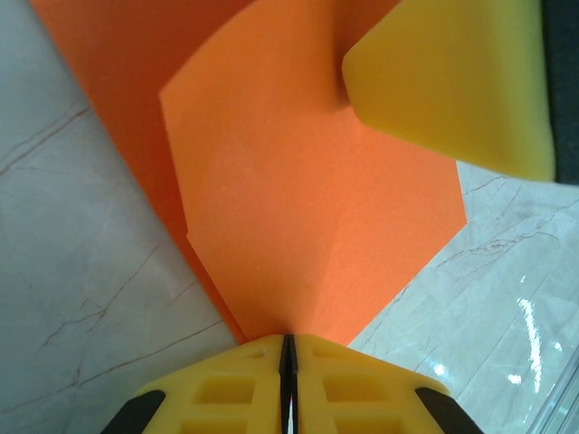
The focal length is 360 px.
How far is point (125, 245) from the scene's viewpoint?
0.221 feet

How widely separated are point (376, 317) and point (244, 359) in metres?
0.05

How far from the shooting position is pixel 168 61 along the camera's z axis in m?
0.06

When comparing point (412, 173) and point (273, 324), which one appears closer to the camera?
point (273, 324)

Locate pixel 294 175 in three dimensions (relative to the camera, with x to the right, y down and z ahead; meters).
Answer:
(0.002, -0.010, 0.085)

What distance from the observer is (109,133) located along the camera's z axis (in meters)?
0.06

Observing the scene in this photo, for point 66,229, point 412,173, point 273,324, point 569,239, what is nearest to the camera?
point 66,229

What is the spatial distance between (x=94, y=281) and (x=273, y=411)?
40 mm

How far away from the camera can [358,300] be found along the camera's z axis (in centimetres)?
10.7

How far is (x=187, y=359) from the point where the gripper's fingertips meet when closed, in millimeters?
27

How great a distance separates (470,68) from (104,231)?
6.5 centimetres

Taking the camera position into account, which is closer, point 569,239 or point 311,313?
point 311,313

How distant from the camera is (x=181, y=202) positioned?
0.07 m

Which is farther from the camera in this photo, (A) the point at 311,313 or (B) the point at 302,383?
(A) the point at 311,313

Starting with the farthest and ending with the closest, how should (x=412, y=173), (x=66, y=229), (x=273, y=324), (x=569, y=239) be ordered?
(x=569, y=239) > (x=412, y=173) > (x=273, y=324) > (x=66, y=229)

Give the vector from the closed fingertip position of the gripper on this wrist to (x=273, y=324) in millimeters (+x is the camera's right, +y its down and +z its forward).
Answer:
(-3, -8, -3)

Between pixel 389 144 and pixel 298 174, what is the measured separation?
33 millimetres

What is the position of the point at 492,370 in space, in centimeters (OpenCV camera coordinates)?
(10.1, 7.4, 17.0)

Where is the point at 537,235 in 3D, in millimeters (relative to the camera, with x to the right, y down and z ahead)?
(125, 9, 174)

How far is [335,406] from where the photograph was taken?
5.8 centimetres

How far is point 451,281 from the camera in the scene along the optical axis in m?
0.14

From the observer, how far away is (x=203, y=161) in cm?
7.1

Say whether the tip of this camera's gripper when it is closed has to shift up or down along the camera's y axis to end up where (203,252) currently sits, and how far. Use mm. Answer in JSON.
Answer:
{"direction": "up", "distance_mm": 28}

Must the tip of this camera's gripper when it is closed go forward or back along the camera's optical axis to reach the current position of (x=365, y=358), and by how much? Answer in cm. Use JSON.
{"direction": "back", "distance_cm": 1.9}

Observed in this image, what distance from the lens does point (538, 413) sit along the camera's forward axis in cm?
21.8

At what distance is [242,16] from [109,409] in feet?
0.27

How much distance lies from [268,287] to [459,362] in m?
0.11
